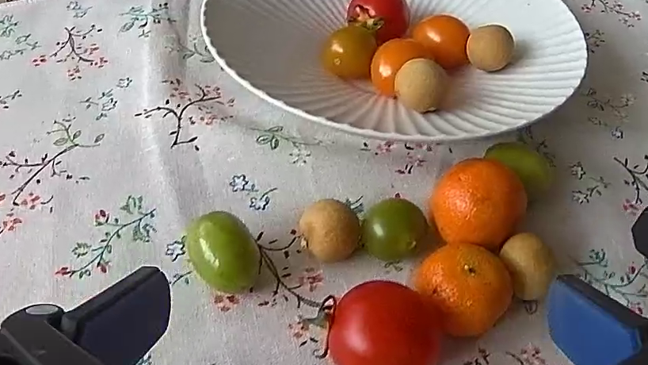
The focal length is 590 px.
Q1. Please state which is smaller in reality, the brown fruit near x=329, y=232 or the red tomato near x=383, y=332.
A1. brown fruit

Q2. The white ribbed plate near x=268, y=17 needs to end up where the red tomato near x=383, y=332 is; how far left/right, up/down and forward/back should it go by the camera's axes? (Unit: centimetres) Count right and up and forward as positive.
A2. (+5.9, -13.2, -13.6)

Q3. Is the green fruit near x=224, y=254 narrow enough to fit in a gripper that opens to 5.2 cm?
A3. yep

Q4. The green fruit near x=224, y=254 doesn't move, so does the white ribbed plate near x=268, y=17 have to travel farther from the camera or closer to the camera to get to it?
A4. closer

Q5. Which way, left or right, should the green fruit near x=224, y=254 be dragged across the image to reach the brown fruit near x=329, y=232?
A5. right

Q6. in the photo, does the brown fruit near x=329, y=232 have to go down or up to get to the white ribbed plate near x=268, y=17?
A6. up

